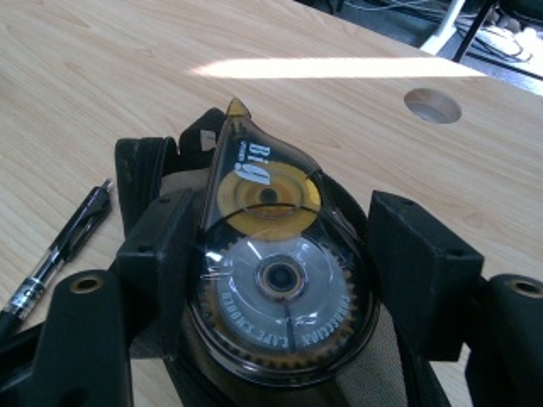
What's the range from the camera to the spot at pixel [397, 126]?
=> 31.1 centimeters
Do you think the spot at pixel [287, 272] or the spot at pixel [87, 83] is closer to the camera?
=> the spot at pixel [287, 272]
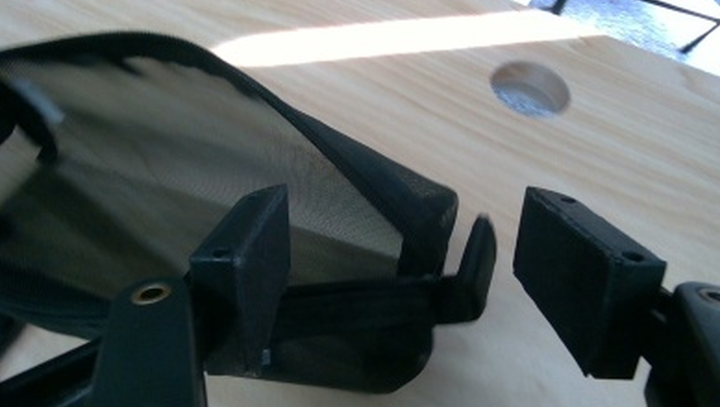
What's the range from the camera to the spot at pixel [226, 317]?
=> 6.9 centimeters
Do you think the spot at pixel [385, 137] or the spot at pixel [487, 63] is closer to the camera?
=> the spot at pixel [385, 137]
